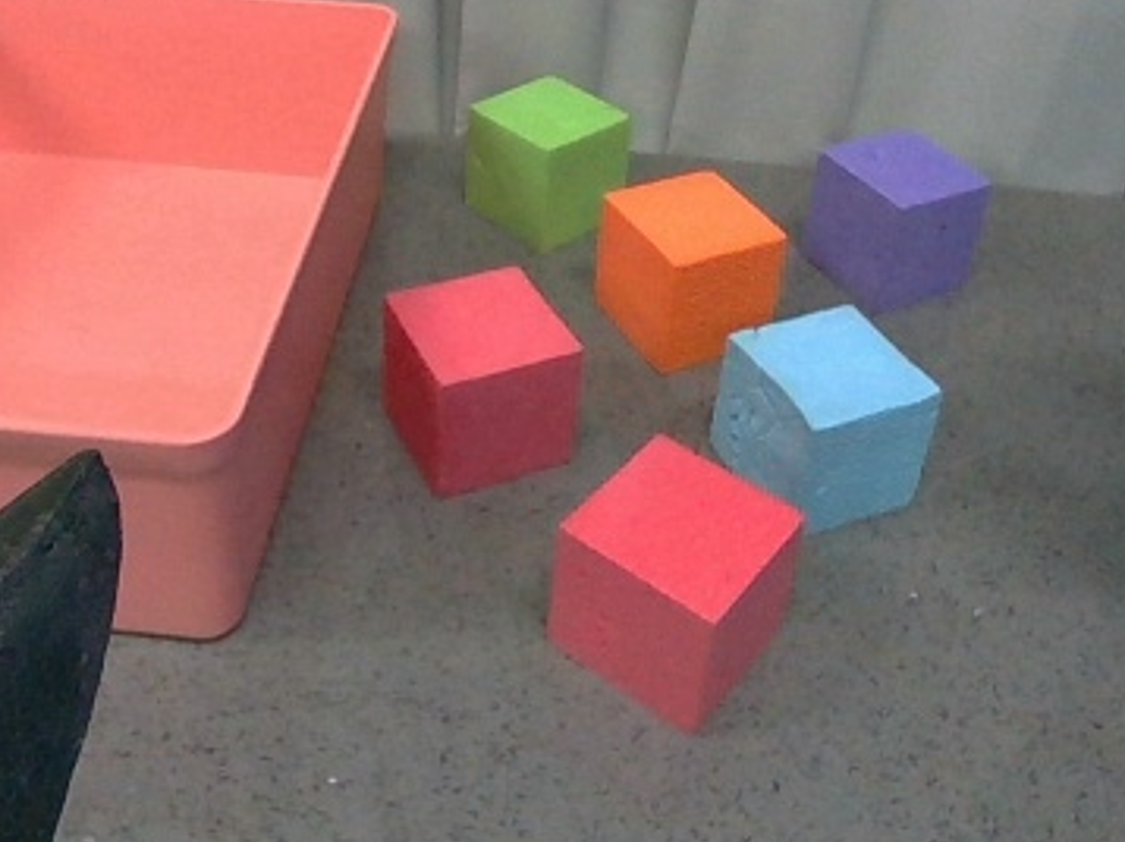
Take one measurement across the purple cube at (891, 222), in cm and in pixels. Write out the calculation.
True span ≈ 8.1 cm
Opposite edges: (811, 203), (976, 244)
Apparent span = √((976 - 811)² + (244 - 203)²) = 170 px
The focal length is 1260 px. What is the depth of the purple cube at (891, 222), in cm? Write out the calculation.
Depth = focal length · true span / apparent span = 1260 · 8.1 / 170 = 60.0 cm
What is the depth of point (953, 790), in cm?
39.0
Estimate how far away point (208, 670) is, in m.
0.41
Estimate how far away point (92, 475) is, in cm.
9.4
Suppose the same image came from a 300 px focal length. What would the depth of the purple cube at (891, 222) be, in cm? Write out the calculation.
Depth = focal length · true span / apparent span = 300 · 8.1 / 170 = 14.3 cm
